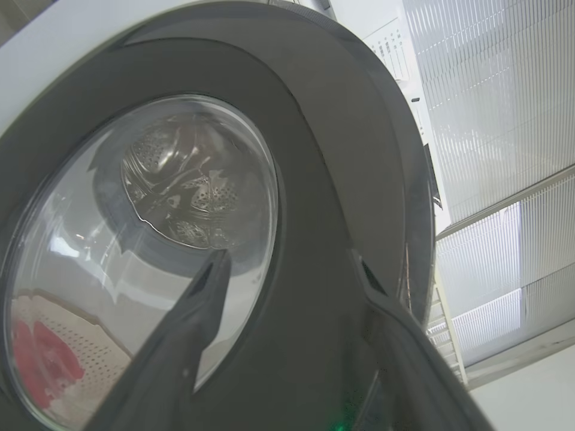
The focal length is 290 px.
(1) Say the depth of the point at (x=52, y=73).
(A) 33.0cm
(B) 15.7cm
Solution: (A)
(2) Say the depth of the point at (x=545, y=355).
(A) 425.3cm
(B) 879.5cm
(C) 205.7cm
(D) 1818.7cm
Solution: (C)
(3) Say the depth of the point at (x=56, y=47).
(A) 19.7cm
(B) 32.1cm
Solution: (B)
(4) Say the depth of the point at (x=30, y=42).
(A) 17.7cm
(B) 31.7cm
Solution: (B)
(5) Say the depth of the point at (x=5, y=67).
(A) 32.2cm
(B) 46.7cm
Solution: (A)
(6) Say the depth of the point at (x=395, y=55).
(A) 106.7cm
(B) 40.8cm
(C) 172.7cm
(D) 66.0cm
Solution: (B)
